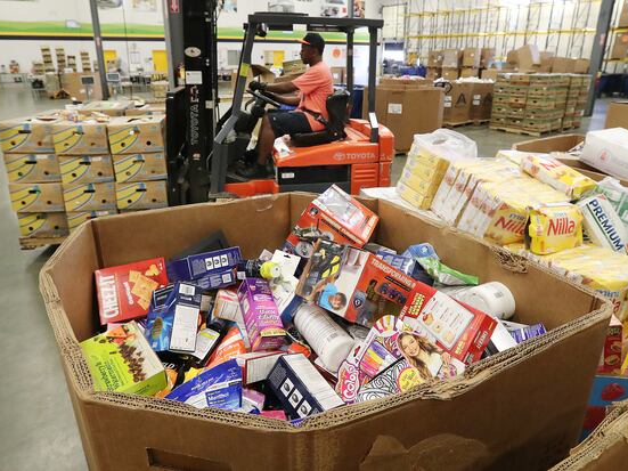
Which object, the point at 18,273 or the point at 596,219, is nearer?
the point at 596,219

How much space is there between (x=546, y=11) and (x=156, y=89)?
14.3 metres

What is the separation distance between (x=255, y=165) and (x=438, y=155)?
96.3 inches

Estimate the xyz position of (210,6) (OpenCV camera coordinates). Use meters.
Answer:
(-0.84, -1.85, 3.83)

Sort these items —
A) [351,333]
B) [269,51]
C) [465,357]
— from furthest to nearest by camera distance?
[269,51]
[351,333]
[465,357]

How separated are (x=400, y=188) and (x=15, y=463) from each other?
7.58 ft

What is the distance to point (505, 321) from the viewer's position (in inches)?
58.2

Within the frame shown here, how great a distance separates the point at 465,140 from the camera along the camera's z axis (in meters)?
2.74

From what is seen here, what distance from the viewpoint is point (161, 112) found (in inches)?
215

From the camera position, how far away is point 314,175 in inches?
165

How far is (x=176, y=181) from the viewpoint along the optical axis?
439 centimetres

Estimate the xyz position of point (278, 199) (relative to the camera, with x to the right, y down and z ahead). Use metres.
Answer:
(-0.16, -0.16, 2.09)

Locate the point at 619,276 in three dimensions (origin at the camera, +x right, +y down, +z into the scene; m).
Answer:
(1.11, 0.15, 1.69)

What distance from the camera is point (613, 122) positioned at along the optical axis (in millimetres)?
3509

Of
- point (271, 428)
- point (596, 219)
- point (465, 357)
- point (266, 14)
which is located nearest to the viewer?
point (271, 428)

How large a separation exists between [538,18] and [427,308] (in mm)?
19952

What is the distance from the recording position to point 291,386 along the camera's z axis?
119cm

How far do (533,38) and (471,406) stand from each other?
2031 centimetres

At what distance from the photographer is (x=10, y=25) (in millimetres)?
17373

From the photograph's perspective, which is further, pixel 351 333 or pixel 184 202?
pixel 184 202

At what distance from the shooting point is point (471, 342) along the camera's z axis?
118cm

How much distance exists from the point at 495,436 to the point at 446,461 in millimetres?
138

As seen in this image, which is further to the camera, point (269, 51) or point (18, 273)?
point (269, 51)
